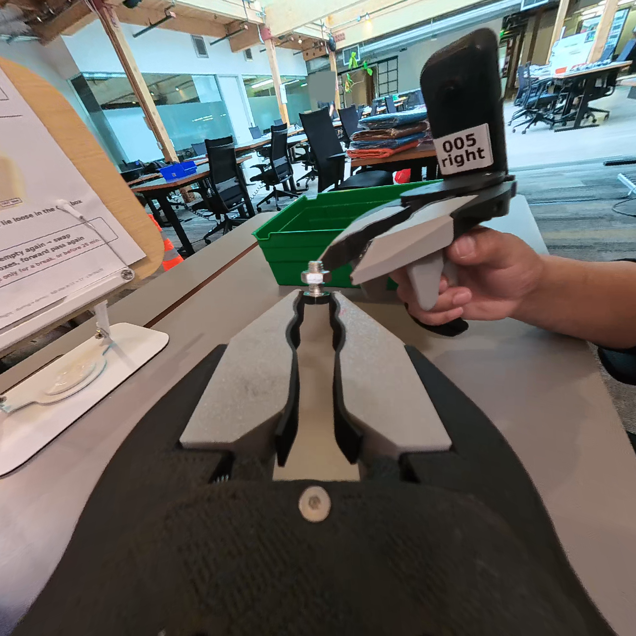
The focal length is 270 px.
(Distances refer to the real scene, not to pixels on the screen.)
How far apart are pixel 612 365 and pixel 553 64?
271.81 inches

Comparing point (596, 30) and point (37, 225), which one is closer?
point (37, 225)

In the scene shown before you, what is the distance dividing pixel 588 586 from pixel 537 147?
18.019ft

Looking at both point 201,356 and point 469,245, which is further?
point 201,356

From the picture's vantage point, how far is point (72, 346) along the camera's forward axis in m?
0.46

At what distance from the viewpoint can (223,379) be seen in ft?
0.27

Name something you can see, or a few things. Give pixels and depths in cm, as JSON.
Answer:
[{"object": "grey table", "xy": [482, 396], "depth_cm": 24.6}]

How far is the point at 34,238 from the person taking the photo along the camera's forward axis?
0.876 ft

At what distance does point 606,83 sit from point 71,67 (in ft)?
29.49

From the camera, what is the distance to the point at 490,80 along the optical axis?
0.543ft

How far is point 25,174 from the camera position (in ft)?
0.87

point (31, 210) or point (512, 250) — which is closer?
point (512, 250)

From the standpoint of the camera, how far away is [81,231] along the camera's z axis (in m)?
0.29

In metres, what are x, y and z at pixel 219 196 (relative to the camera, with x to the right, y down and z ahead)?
(-1.021, -1.254, 2.765)

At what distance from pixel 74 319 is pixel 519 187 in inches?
167.97

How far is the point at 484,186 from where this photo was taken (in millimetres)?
173

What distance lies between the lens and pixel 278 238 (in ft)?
1.34

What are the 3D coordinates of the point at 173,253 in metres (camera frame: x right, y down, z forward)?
(-0.978, -0.437, 1.801)
